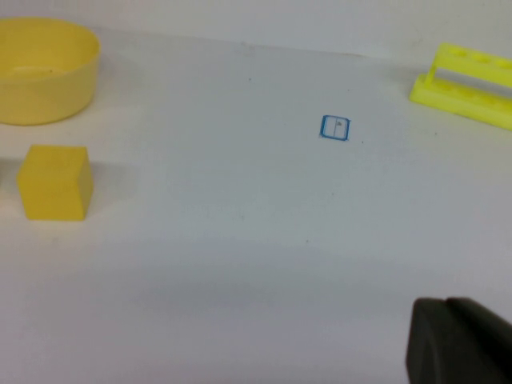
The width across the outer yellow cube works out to 50mm.
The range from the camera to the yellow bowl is 463mm.
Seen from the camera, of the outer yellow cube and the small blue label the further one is the small blue label.
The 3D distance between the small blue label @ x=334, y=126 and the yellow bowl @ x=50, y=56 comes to 278mm.
